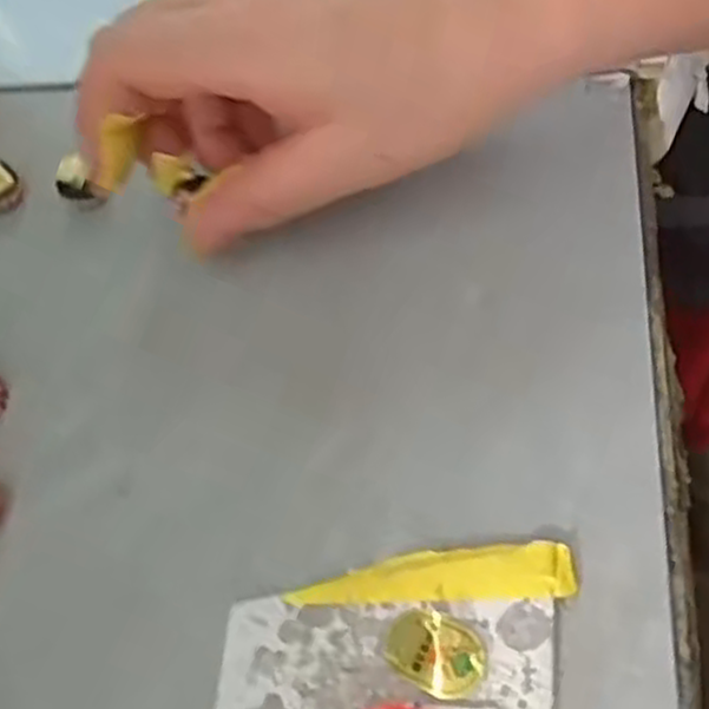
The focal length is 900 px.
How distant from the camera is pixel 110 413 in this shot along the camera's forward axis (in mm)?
286

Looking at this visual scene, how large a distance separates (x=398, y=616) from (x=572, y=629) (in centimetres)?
4.8

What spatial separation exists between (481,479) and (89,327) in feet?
0.448

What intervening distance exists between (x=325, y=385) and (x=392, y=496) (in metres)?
0.041

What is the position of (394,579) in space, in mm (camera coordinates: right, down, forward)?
(12, 63, 249)

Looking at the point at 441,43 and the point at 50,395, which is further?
the point at 50,395

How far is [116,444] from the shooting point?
0.922 feet

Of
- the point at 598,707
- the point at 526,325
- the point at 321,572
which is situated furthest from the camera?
the point at 526,325

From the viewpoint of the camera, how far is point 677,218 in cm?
51.0

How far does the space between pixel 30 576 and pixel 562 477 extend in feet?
0.511

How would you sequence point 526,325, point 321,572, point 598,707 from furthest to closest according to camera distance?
point 526,325, point 321,572, point 598,707

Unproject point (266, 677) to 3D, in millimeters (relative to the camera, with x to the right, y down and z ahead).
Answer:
(-23, 87, 244)

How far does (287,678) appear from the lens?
0.243 metres

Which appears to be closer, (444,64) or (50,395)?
(444,64)

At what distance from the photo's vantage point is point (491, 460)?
0.263 meters

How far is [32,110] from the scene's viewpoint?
1.237 ft

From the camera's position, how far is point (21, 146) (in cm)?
37.3

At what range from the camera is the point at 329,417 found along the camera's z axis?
275 mm

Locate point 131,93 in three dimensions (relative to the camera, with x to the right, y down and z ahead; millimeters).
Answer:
(-61, -73, 260)

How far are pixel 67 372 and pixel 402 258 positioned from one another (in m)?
0.112

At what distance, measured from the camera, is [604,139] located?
29.7 centimetres

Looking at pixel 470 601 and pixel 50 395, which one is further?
pixel 50 395

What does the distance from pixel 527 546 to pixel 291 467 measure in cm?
7.4
